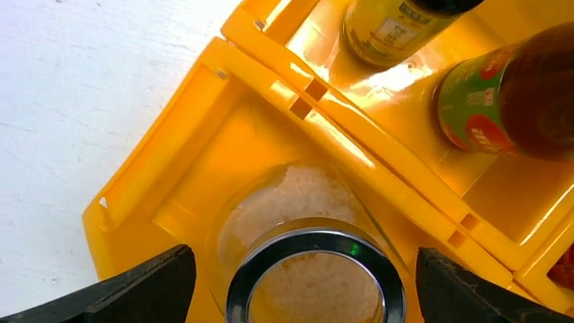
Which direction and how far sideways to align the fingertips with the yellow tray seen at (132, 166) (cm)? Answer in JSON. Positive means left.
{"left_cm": 8.9}

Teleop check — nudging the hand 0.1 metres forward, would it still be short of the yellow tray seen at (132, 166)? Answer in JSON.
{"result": false}

